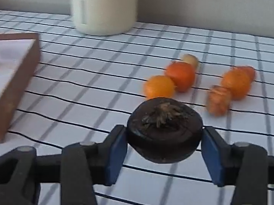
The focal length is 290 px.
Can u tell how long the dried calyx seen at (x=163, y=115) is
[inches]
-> 0.8 inches.
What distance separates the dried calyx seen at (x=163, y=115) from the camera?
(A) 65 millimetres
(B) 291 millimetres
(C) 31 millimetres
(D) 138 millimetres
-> D
